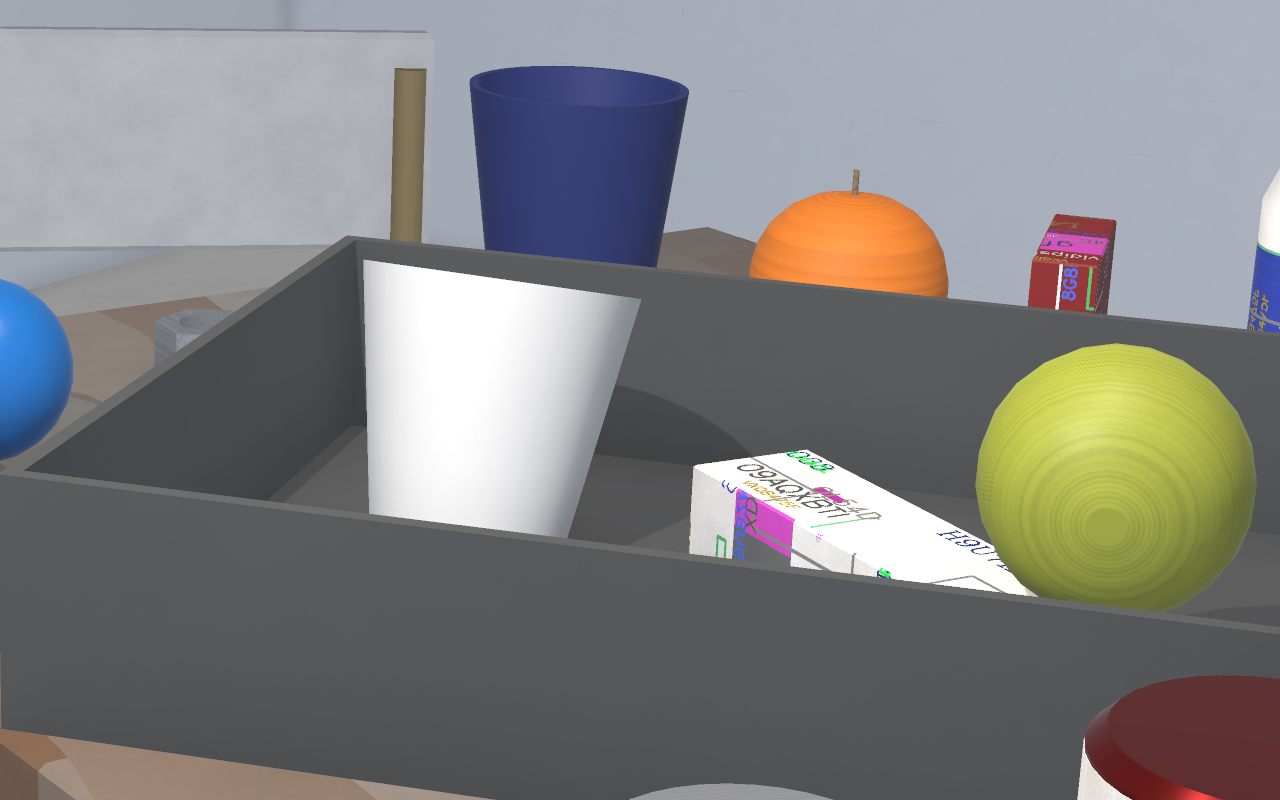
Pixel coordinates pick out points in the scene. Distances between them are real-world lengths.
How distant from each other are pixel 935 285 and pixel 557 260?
0.619ft

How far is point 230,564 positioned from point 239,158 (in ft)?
5.56

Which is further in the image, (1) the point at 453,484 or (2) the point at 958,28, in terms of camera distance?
(2) the point at 958,28

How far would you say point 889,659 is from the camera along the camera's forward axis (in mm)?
721

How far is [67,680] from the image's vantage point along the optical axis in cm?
77.6

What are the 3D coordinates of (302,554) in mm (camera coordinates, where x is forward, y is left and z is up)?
(749, 90, -41)

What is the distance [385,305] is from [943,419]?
22.5cm

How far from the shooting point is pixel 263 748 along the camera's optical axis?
768 mm

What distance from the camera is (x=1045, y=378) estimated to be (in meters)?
0.77

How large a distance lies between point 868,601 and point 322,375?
352 mm

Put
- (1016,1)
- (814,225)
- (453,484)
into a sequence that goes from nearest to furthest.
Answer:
(453,484) < (814,225) < (1016,1)

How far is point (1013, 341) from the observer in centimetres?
99.4

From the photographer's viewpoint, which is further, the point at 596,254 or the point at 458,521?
the point at 596,254

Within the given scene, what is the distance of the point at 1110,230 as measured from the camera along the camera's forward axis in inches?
44.71

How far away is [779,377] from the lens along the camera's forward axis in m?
1.02

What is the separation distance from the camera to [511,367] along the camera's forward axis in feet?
2.88

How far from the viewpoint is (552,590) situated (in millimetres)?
736

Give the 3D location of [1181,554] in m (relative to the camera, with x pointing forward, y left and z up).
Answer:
(0.758, -0.146, -0.042)

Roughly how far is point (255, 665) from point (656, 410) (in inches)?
11.76

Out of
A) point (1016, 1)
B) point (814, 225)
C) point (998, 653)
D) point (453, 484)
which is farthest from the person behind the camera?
point (1016, 1)

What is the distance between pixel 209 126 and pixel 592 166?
4.317 ft

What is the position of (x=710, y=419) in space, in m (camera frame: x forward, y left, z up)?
(1.027, -0.026, -0.007)
